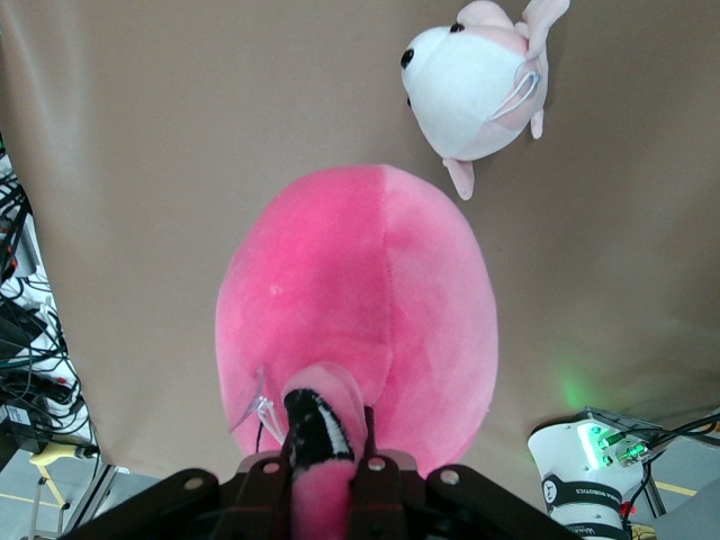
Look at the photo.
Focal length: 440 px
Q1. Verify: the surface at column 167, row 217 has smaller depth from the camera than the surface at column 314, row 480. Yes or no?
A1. No.

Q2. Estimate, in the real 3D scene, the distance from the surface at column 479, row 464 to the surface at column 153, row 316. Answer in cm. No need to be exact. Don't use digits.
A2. Seventy-six centimetres.

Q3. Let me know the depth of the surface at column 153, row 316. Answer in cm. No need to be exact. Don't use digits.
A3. Seventy-eight centimetres.

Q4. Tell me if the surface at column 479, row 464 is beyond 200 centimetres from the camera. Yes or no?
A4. No.

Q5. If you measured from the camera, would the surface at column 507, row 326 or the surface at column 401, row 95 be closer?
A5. The surface at column 401, row 95.

